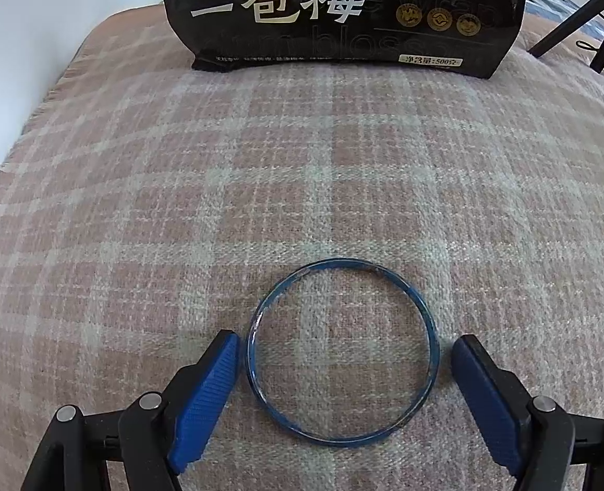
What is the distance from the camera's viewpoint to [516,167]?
14.2cm

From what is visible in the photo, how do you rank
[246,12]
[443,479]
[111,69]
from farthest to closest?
[111,69], [246,12], [443,479]

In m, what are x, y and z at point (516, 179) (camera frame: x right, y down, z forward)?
(0.110, -0.035, 0.138)

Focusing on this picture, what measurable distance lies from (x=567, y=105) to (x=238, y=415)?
29.6 centimetres

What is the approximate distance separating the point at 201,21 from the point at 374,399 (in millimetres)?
232

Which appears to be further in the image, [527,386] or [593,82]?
[593,82]

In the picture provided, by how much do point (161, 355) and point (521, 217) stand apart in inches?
6.70

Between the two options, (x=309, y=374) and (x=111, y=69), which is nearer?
(x=309, y=374)

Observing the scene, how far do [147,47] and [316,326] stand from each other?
11.86 inches

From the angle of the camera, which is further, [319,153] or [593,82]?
[593,82]

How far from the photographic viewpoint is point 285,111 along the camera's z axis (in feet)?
0.561

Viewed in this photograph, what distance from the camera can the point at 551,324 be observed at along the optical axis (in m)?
0.102

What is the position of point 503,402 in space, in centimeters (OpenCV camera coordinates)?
(5.1, 4.1, 6.4)

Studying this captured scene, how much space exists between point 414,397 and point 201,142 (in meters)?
0.158

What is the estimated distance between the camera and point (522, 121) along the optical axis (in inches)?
6.31

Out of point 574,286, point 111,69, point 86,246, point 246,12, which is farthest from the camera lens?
point 111,69

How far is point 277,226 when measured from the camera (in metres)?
0.134

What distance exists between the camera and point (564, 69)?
0.203m

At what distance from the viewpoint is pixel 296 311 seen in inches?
4.59

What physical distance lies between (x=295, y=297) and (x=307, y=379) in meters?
0.031

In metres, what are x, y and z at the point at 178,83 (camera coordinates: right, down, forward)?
(-0.092, -0.115, 0.199)

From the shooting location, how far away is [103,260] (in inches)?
5.27

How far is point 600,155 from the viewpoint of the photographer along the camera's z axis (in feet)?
0.476
